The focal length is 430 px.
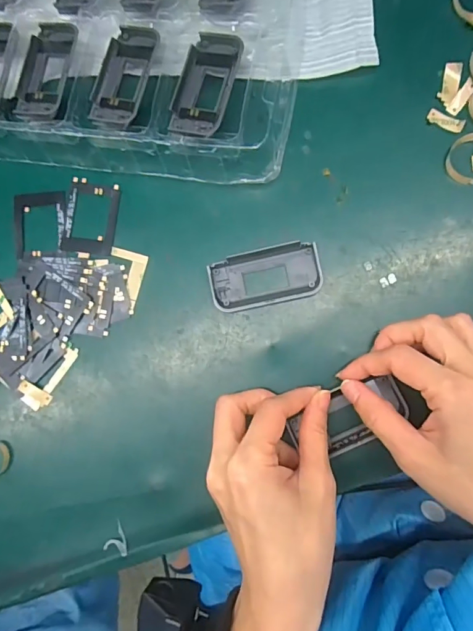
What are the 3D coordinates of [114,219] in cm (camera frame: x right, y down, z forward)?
(-9.0, -7.1, 31.8)

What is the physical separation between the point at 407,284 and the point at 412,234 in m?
0.034

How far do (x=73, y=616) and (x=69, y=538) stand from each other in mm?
292

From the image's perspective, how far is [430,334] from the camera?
0.258 meters

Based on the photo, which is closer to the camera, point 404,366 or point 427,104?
point 404,366

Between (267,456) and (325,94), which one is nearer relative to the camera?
(267,456)

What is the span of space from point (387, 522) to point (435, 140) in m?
0.302

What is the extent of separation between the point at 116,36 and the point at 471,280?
304 millimetres

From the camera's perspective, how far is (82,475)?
306 mm

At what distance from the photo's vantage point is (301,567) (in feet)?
0.724

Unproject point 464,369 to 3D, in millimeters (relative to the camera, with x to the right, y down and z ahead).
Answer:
(129, 31, 245)

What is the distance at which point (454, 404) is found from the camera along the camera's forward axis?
0.229 m

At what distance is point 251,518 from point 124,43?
32.8cm

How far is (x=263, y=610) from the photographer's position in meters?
0.230

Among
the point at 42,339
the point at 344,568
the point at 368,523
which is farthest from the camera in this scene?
the point at 368,523

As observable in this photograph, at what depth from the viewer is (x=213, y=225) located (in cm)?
31.2

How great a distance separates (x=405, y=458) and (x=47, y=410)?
0.808 feet

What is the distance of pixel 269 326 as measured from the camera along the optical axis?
300 millimetres

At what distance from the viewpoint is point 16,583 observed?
31.3 centimetres

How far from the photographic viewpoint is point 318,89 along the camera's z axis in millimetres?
302

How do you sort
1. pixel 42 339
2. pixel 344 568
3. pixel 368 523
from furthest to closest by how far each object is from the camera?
1. pixel 368 523
2. pixel 42 339
3. pixel 344 568

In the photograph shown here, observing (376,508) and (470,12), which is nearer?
(470,12)

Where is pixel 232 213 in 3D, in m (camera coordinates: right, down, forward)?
(-0.003, -0.073, 0.311)
